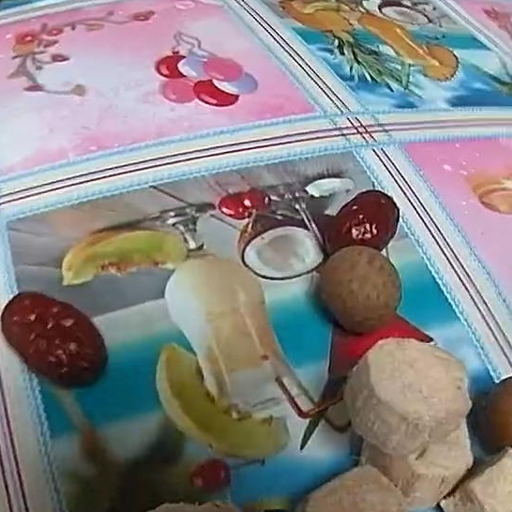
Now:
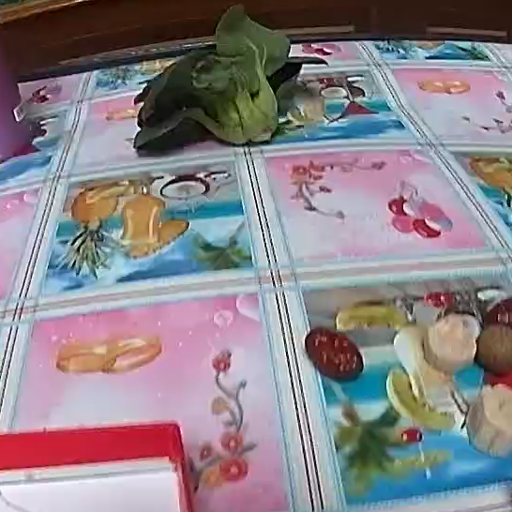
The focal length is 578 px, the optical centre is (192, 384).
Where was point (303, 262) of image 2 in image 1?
[12, 172]
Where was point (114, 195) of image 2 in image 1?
out of view
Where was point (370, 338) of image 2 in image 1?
[123, 291]
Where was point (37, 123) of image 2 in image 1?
out of view
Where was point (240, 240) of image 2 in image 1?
out of view
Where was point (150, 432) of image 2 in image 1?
out of view
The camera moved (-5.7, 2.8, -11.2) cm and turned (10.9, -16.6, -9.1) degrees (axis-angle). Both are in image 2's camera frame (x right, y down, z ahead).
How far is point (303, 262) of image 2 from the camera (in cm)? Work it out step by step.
Match in image 1: (12, 172)
Lens distortion: too large to triangulate
Depth ~ 31.3 cm
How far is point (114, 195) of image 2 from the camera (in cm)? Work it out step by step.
Match in image 1: out of view, so can't triangulate
Depth ~ 38.2 cm
